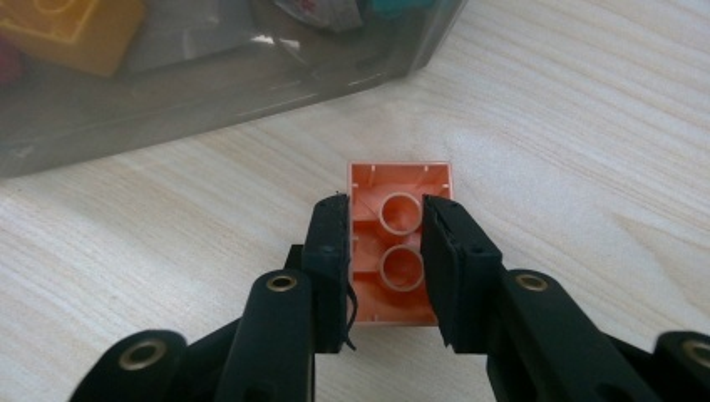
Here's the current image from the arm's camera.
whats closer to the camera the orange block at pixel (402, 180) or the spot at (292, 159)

Pretty sure it's the orange block at pixel (402, 180).

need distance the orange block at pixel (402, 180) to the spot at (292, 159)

They're about 4.6 cm apart.

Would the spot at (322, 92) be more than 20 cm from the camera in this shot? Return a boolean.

False

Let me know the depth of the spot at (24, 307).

It's 12.3 cm away.

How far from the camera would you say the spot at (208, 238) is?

That's 12.9 cm.

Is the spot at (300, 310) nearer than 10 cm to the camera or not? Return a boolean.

True

